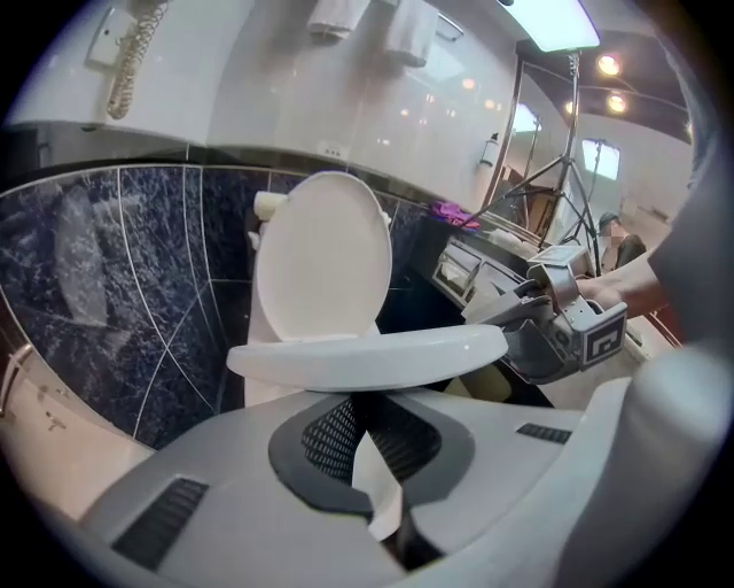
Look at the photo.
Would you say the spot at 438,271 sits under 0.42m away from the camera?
Nope.

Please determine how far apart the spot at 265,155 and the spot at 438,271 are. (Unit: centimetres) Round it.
Approximately 70cm.

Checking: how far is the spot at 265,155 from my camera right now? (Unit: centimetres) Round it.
Approximately 40cm.

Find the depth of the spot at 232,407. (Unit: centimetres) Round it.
Approximately 57cm.

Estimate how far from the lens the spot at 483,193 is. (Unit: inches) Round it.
Approximately 28in.

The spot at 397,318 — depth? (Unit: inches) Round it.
Approximately 39in.

